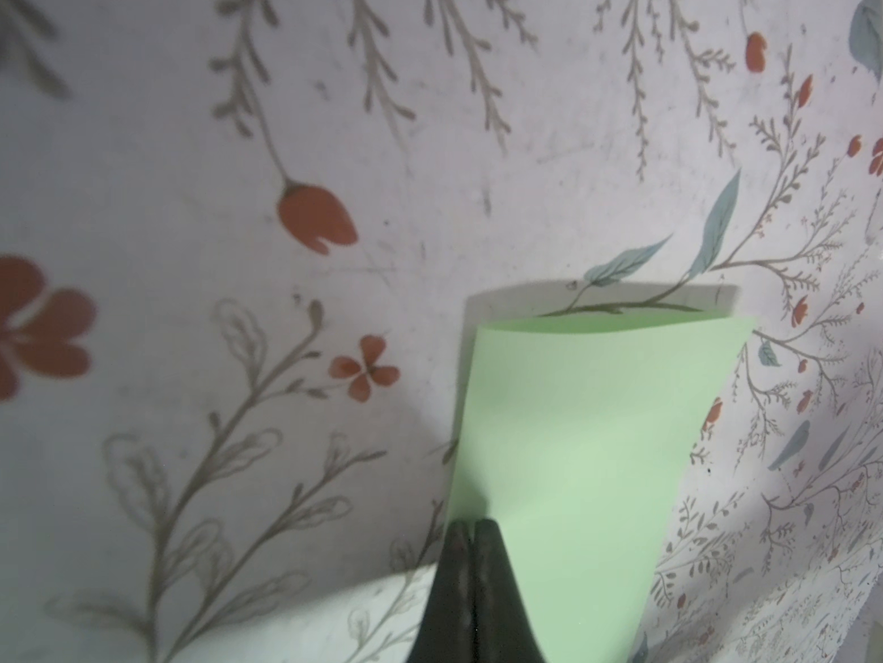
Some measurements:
pre-approach gripper alignment for the green paper sheet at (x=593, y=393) - 33 millimetres right, 26 millimetres up
forward fingertip travel left to the green paper sheet - 22 millimetres
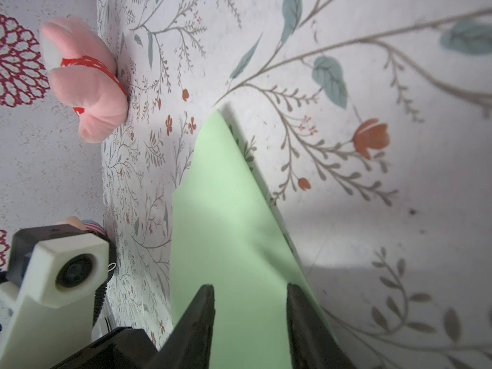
pre-approach gripper alignment for the pink plush toy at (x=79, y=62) - 207 millimetres left, 94 millimetres up
forward fingertip travel left to the paper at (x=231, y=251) - 33 millimetres
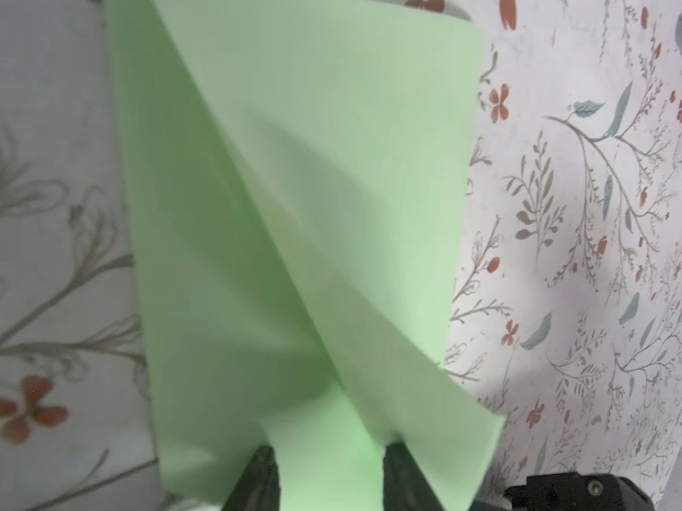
pre-approach gripper alignment for the paper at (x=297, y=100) - 7 millimetres left, 80 millimetres up
forward fingertip travel left to the paper - 26 millimetres
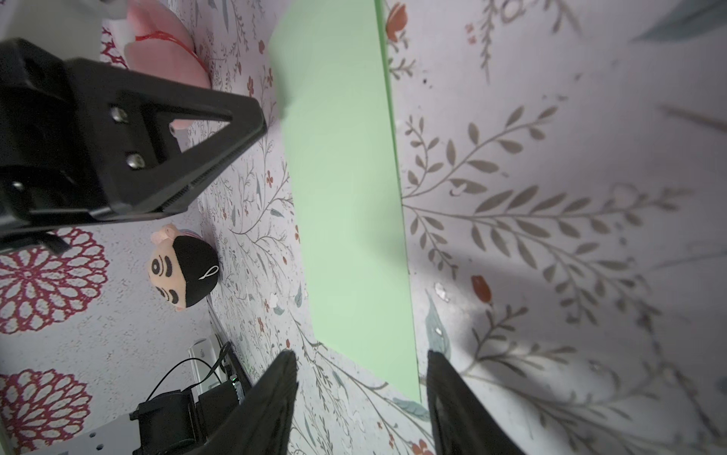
pre-approach gripper alignment for the green paper sheet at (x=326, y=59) - 17 millimetres left, 99 millimetres up
forward fingertip travel left to the green paper sheet - 101 millimetres
